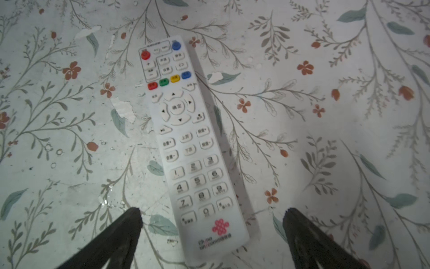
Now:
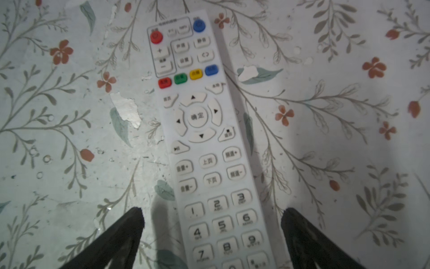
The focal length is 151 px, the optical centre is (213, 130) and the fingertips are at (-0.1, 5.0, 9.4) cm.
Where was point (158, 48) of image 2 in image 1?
[147, 62]
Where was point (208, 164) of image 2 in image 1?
[186, 139]
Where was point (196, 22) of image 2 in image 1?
[173, 43]
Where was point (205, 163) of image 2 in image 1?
[183, 139]
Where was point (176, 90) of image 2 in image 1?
[160, 90]
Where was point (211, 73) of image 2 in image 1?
[185, 77]
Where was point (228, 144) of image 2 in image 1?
[200, 124]
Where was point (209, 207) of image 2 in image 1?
[187, 169]
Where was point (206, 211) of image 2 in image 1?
[186, 173]
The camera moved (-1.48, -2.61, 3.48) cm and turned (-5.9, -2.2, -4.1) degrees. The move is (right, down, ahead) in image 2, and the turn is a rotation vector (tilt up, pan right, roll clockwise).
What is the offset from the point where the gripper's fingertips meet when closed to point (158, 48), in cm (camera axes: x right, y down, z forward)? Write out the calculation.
Match in image 1: (147, 62)
Lens distortion: small
With the camera's turn undone = (147, 62) rotated by (5.9, 2.2, 4.1) degrees = (156, 39)
Parallax in y = 39 − 48 = -9 px, too small to triangulate
Depth ≈ 10.4 cm
Right of the camera ≈ -3.8 cm
Down from the camera ≈ -5.3 cm
Offset = (right, down, depth) − fingertips = (-3.8, -5.3, 10.4) − (-0.1, 5.0, 9.4) = (-3.7, -10.3, 1.0) cm
Would closing now pinch that exact spot? no
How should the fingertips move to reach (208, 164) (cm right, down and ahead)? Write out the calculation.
Match in image 1: (186, 139)
Lens distortion: small
With the camera's turn undone = (186, 139) rotated by (5.9, 2.2, 4.1) degrees = (192, 122)
Parallax in y = 122 − 164 = -42 px
Pixels from centre = 122 − 130 = -8 px
Depth = (focal length × move down − pixels from centre × move ahead) / parallax = (151 × (-2.61) − (-8) × 3.48) / (-42) = (-394.11 − (-27.84)) / (-42) = -366.27 / (-42) = 8.7 cm
Right of the camera = (x − centre x) × depth / focal length = (208 − 213) × 8.7 / 151 = -0.3 cm
Down from the camera = (y − centre y) × depth / focal length = (164 − 130) × 8.7 / 151 = 2.0 cm
Offset = (right, down, depth) − fingertips = (-0.3, 2.0, 8.7) − (-0.1, 5.0, 9.4) = (-0.2, -3.0, -0.7) cm
Would closing now pinch that exact spot? no
